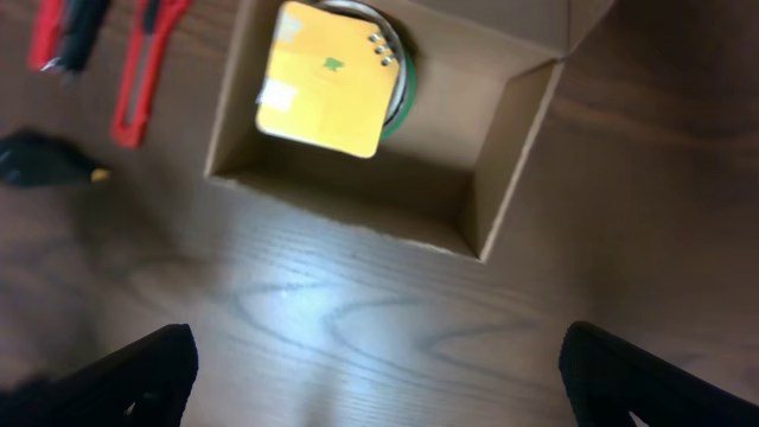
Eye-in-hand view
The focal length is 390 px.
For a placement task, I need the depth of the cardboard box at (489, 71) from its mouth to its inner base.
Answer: 0.10 m.
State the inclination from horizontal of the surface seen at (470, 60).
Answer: 87 degrees.
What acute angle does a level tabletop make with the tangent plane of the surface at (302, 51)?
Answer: 7 degrees.
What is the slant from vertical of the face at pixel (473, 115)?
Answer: 90 degrees.
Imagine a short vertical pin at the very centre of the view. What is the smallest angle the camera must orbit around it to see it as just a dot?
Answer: 12 degrees.
